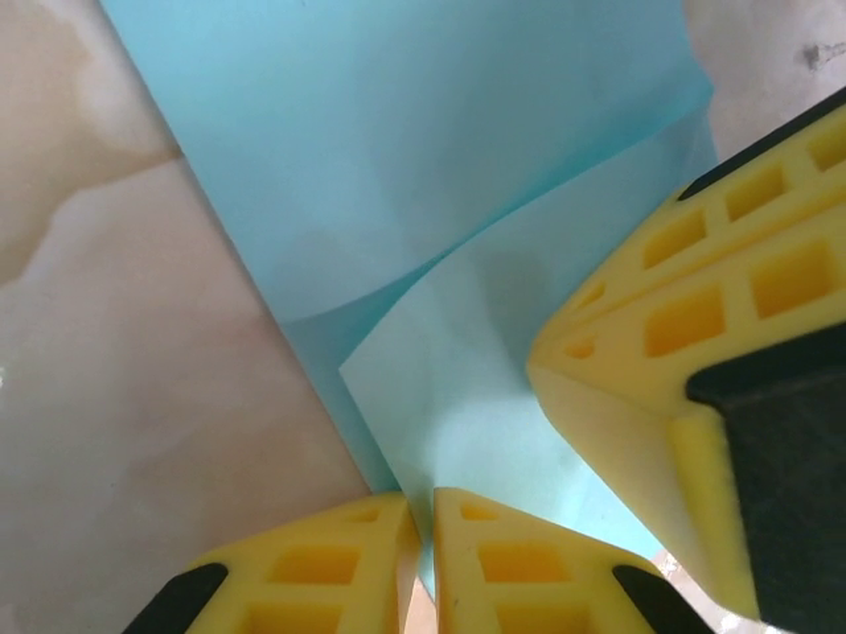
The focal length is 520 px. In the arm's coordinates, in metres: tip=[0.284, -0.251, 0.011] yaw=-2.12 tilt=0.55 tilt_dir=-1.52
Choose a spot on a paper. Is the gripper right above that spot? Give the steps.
Paper: pixel (456, 419)
Where the gripper would land: (419, 511)
Offset right in the picture ≈ 0.007 m
Offset up in the picture ≈ 0.016 m
Picture right, in the arm's axes = (cos(yaw), sin(yaw)) = (cos(-2.12), sin(-2.12)) = (-0.522, -0.853)
Picture up, in the arm's axes = (-sin(yaw), cos(yaw)) = (0.853, -0.522)
Move = offset right * picture right + offset up * picture up = 0.007 * (-0.522, -0.853) + 0.016 * (0.853, -0.522) = (0.010, -0.014) m
Goal = tip + move = (0.284, -0.251) + (0.010, -0.014) = (0.294, -0.265) m
Length of the move = sqrt(0.010^2 + (-0.014)^2) = 0.017 m
Lined up (within 0.02 m)? 0.017 < 0.02, so yes
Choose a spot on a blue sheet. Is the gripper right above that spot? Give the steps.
Blue sheet: pixel (360, 135)
Where the gripper would land: (419, 511)
Offset right in the picture ≈ -0.011 m
Offset up in the picture ≈ 0.064 m
Picture right, in the arm's axes = (cos(yaw), sin(yaw)) = (cos(-2.12), sin(-2.12)) = (-0.522, -0.853)
Picture up, in the arm's axes = (-sin(yaw), cos(yaw)) = (0.853, -0.522)
Move = offset right * picture right + offset up * picture up = -0.011 * (-0.522, -0.853) + 0.064 * (0.853, -0.522) = (0.060, -0.024) m
Goal = tip + move = (0.284, -0.251) + (0.060, -0.024) = (0.344, -0.275) m
Length of the move = sqrt(0.060^2 + (-0.024)^2) = 0.065 m
Lined up (within 0.02 m)? 0.065 >= 0.02, so no
